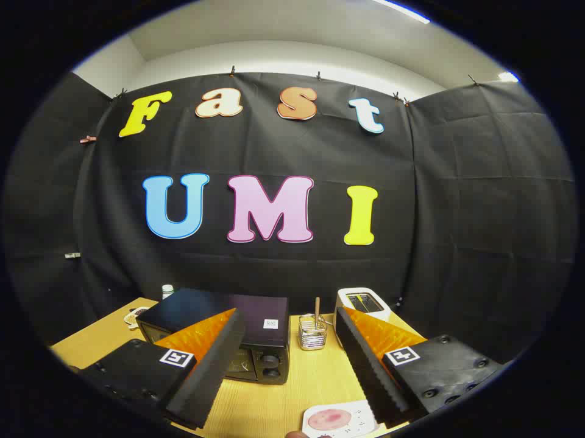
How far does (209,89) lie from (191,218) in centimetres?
79.4

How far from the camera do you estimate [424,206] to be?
924 mm

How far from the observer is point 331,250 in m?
0.87

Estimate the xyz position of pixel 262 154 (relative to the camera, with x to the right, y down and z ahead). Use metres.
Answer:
(-0.128, -0.326, 0.824)

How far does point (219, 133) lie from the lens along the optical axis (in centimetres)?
79.0

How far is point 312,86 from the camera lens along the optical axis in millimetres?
871

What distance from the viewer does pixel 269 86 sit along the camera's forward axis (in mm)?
827

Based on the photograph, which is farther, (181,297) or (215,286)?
(215,286)

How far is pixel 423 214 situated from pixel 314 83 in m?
1.04

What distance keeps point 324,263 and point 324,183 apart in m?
0.41

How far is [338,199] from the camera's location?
881mm

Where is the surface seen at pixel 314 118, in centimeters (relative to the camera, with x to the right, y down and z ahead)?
(10.9, -57.5, 86.9)

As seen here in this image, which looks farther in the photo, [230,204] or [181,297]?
[230,204]

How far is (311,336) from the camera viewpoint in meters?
0.48

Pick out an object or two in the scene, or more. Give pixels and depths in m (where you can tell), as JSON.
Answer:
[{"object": "wooden table", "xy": [263, 401]}, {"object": "black toaster oven", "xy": [258, 333], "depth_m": 0.310}, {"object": "white appliance", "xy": [362, 302], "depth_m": 0.499}, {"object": "small bottle", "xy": [167, 291]}, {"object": "white plate", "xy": [364, 420]}]

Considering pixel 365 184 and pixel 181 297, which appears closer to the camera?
pixel 181 297

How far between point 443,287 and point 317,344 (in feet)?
2.51

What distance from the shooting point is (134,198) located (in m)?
0.72
